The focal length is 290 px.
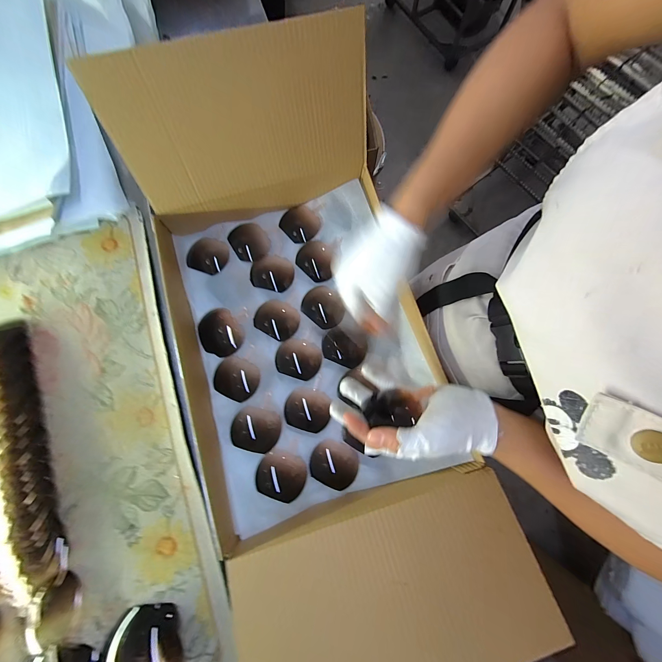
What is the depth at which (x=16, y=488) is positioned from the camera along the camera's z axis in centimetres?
31.2

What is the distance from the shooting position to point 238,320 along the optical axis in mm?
423

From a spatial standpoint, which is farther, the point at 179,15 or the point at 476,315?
the point at 179,15

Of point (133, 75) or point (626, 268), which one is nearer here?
point (626, 268)

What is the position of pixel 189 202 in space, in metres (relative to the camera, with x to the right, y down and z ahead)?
(-0.202, -0.183, 0.408)

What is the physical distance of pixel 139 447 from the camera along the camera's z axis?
1.126 feet

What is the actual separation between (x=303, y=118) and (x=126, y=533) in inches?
21.55

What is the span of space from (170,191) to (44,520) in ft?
1.373

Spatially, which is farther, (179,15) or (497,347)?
(179,15)

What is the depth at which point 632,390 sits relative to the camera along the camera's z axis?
149 millimetres

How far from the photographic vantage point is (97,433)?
1.132 feet

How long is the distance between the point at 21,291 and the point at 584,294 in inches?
24.09

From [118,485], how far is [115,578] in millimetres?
95

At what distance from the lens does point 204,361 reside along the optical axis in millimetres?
419

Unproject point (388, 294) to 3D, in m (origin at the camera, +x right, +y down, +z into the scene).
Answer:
(0.057, -0.036, 0.282)

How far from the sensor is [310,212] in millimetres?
469

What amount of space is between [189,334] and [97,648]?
0.349 meters

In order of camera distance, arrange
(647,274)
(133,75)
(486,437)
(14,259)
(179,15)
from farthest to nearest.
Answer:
1. (179,15)
2. (14,259)
3. (133,75)
4. (486,437)
5. (647,274)

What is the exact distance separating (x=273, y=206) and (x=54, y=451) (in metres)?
0.433

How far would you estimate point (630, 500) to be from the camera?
0.530 feet

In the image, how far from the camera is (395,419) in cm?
31.1

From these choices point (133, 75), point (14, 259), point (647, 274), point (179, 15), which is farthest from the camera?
point (179, 15)

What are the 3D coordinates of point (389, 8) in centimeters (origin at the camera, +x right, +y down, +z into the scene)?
(35.3, -195.4, 173.4)
